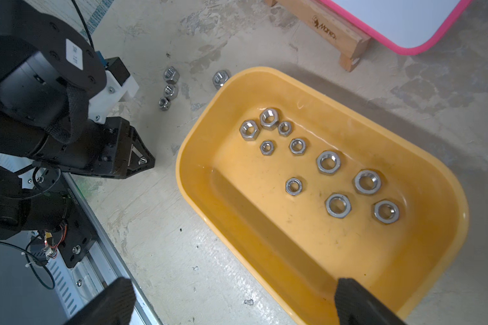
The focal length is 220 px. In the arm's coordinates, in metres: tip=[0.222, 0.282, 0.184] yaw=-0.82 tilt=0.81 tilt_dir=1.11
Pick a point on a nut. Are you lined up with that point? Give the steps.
Nut: at (249, 125)
Going straight down, the gripper lands at: (286, 258)
Error right in the picture ≈ -0.039 m
Error up in the picture ≈ 0.159 m
Picture right, in the arm's axes = (cos(yaw), sin(yaw)) = (cos(-0.82), sin(-0.82)) = (0.682, -0.731)
Picture up, in the arm's axes = (-sin(yaw), cos(yaw)) = (0.731, 0.682)
Move = error right × picture right + error up × picture up = -0.039 × (0.682, -0.731) + 0.159 × (0.731, 0.682) = (0.090, 0.137) m
Target = tip + move = (0.222, 0.282) + (0.090, 0.137) = (0.312, 0.419) m
Length of the move = √(0.090² + 0.137²) = 0.164 m
Lined up (within 0.02 m)? 0.164 ≥ 0.02, so no
